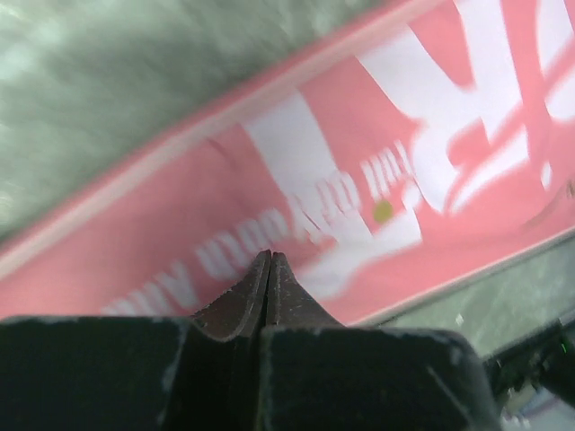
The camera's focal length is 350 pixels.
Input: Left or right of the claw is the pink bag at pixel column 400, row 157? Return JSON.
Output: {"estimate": "right"}
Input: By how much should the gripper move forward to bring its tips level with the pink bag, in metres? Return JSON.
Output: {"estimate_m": 0.059}
